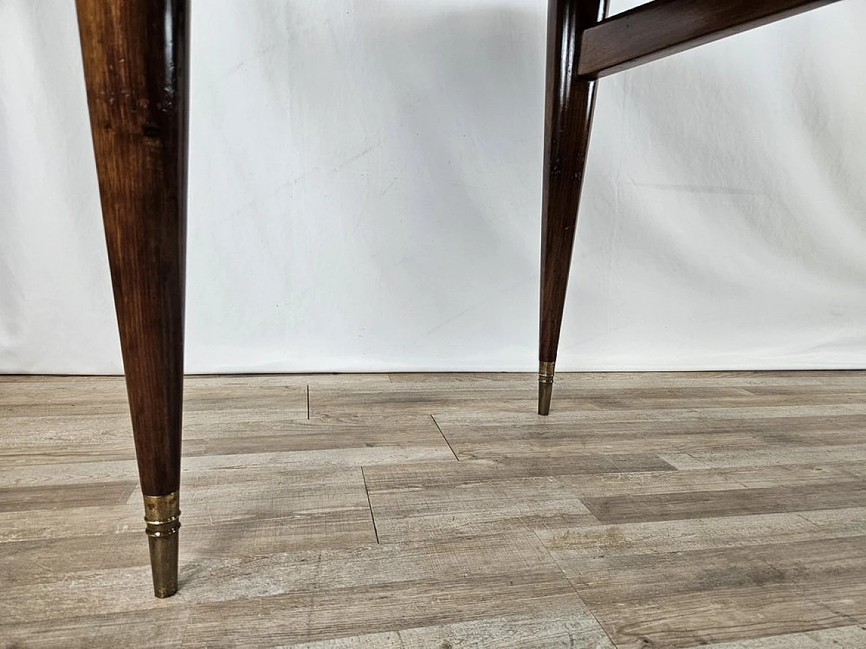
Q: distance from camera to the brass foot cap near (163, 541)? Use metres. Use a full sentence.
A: Along the camera's viewing axis, the brass foot cap near (163, 541) is 0.655 m out.
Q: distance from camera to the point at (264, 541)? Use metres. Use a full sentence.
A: Along the camera's viewing axis, the point at (264, 541) is 0.749 m out.
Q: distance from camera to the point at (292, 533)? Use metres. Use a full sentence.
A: Along the camera's viewing axis, the point at (292, 533) is 0.764 m out.
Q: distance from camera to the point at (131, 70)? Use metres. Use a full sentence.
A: Along the camera's viewing axis, the point at (131, 70) is 0.580 m out.
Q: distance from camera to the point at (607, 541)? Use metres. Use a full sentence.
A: Along the camera's viewing axis, the point at (607, 541) is 0.764 m out.
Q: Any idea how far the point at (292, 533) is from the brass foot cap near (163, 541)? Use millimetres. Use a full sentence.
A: The segment joining the point at (292, 533) and the brass foot cap near (163, 541) has a length of 132 mm.
